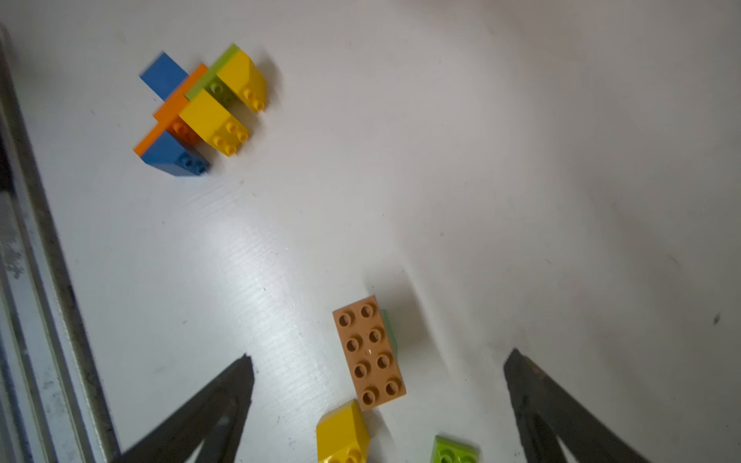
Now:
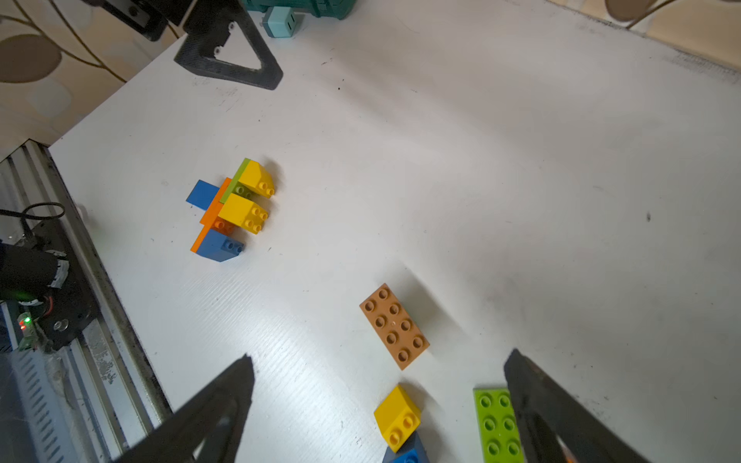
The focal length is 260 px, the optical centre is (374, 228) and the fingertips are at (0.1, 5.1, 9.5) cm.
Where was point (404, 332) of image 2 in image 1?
[379, 368]
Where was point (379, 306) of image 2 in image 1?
[357, 323]
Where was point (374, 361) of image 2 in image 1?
[331, 364]
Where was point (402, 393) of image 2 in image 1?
[354, 414]
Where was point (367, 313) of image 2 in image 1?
[340, 327]
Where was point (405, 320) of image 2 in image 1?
[384, 355]
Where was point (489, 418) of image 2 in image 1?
out of view
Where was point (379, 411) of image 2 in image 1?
[322, 427]
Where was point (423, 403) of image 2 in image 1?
[376, 431]
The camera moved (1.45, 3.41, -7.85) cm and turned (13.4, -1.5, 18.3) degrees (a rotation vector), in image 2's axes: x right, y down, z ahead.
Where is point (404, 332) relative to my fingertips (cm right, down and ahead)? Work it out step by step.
In image 1: (379, 368)
Lens distortion: small
Corrected for the turn = (379, 368) rotated by (-13.4, 1.5, -18.3) degrees = (450, 447)
Disparity in y = 447 - 332 = 115 px
Pixels from centre = 447 - 228 = 219 px
Depth = (focal length * move down - pixels from centre * move ahead) / disparity = (260 * 3.41 - 219 * (-7.85)) / 115 = (886.6 - (-1719.15)) / 115 = 2605.75 / 115 = 22.7 cm
Right of the camera ~ 2.6 cm
Down from the camera ~ 8.5 cm
Offset = (right, down, depth) - fingertips = (2.6, 8.5, 22.7) - (0.1, 5.1, 9.5) = (2.5, 3.4, 13.2) cm
If I closed now, would that point be between the fingertips? no
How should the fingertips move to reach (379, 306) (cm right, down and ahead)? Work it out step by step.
In image 1: (357, 323)
Lens distortion: small
Corrected for the turn = (357, 323) rotated by (-13.4, 1.5, -18.3) degrees = (407, 398)
Disparity in y = 398 - 306 = 92 px
Pixels from centre = 398 - 228 = 170 px
Depth = (focal length * move down - pixels from centre * move ahead) / disparity = (260 * 3.41 - 170 * (-7.85)) / 92 = (886.6 - (-1334.5)) / 92 = 2221.1 / 92 = 24.1 cm
Right of the camera ~ 0.4 cm
Down from the camera ~ 6.8 cm
Offset = (right, down, depth) - fingertips = (0.4, 6.8, 24.1) - (0.1, 5.1, 9.5) = (0.3, 1.7, 14.6) cm
If I closed now, would that point be between the fingertips? no
